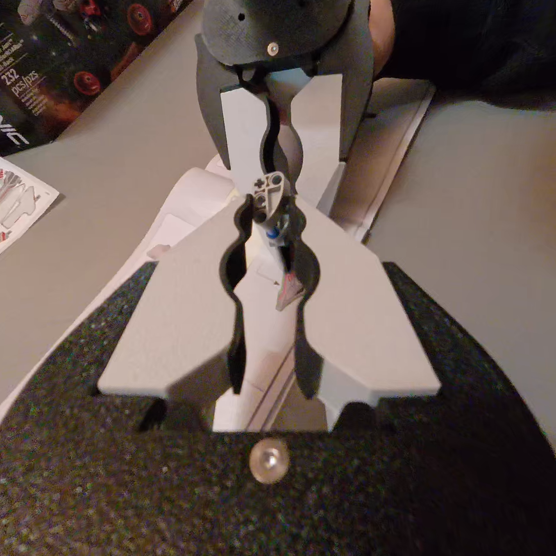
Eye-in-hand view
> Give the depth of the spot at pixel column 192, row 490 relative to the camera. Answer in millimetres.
The spot at pixel column 192, row 490 sits about 51 millimetres away.
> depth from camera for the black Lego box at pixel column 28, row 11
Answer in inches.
Looks like 8.9 inches.
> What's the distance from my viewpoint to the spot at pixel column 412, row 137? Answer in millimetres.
About 223 millimetres.
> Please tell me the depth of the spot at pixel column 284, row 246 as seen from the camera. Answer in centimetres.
Roughly 17.6 centimetres from the viewpoint.
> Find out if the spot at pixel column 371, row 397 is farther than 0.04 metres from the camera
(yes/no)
yes
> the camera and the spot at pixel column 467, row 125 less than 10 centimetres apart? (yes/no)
no
